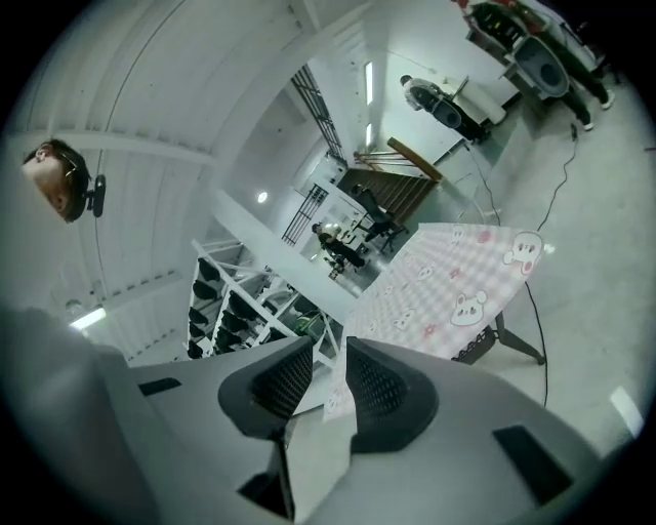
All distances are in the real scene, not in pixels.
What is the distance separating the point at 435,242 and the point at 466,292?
0.32 meters

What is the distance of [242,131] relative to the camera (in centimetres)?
131.0

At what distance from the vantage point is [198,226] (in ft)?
5.72

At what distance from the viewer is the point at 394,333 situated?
1.376 feet

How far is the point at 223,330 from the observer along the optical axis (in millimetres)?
1204

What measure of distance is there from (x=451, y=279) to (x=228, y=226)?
1873mm

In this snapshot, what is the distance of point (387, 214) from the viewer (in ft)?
7.12

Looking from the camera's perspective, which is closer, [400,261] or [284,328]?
[400,261]

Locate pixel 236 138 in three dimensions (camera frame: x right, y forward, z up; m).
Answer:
(-1.021, 1.329, 1.353)

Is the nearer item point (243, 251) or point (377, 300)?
point (377, 300)

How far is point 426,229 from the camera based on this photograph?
2.190 feet

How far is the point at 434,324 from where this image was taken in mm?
304

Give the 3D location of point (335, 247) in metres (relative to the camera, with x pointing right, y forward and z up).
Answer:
(0.177, 3.320, 0.257)

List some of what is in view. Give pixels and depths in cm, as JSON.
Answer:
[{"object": "tablecloth", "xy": [452, 277], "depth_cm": 34.1}]

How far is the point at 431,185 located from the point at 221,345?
12.746 ft

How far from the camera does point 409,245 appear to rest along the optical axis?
30.34 inches

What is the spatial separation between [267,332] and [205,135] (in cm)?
205.0
